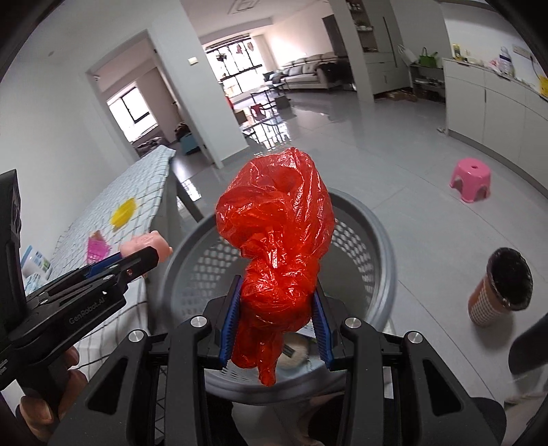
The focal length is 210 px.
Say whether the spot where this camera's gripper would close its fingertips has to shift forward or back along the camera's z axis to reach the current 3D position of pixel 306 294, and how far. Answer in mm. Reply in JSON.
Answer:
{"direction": "back", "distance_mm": 32}

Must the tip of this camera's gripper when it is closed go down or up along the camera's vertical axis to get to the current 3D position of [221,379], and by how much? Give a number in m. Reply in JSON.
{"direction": "down", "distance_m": 0.080}

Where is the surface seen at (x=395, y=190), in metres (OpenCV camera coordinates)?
(0.788, -0.278, 1.191)

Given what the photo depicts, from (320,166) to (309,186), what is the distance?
5.401 ft

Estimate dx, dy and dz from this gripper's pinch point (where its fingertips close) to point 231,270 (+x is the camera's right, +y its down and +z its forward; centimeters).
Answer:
(-7.3, 2.3, 20.7)

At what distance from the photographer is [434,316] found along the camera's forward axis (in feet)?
2.123

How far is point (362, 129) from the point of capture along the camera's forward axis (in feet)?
6.347

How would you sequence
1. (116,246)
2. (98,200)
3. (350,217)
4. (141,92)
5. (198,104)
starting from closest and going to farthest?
(350,217) → (116,246) → (98,200) → (198,104) → (141,92)

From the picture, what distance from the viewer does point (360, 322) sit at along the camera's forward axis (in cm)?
7.4

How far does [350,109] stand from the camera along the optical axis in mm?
2484

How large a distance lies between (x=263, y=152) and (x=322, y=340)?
2349 millimetres

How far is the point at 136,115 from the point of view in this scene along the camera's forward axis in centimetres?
424.2

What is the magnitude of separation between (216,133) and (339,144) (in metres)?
1.312

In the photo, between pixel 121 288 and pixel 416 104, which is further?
pixel 416 104

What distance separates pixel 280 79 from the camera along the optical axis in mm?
4649

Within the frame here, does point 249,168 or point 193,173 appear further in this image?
point 193,173

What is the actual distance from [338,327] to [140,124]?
6.586 metres

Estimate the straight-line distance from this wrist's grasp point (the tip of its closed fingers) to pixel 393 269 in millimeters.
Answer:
99

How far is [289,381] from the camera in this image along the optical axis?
0.384 ft

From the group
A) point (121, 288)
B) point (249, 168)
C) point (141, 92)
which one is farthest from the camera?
point (141, 92)

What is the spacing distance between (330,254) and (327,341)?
0.256 meters

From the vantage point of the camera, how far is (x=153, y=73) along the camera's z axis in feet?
12.018

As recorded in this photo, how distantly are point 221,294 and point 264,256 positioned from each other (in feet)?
0.794

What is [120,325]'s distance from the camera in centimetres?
17.2

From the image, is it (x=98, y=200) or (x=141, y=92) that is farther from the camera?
(x=141, y=92)

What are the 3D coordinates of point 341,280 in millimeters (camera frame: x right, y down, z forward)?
(102, 71, 303)

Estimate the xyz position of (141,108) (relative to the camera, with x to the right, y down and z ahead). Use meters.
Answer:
(-3.698, -3.450, 4.191)
